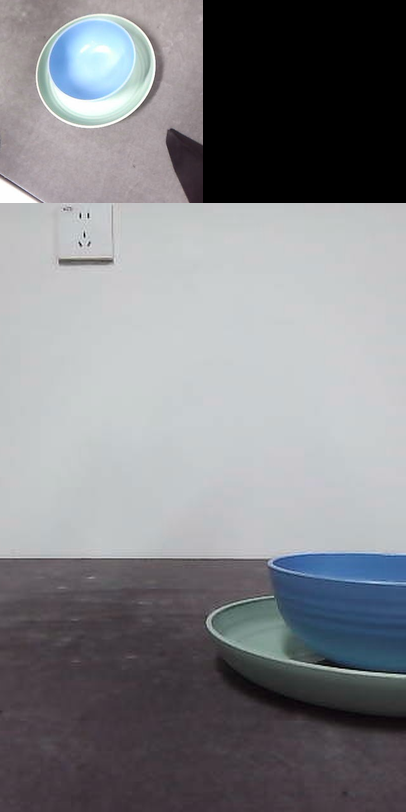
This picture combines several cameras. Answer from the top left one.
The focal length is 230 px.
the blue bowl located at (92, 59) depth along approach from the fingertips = 11.4 inches.
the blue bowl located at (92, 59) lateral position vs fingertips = 0.7 inches right.
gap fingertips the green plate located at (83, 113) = 10.1 inches.
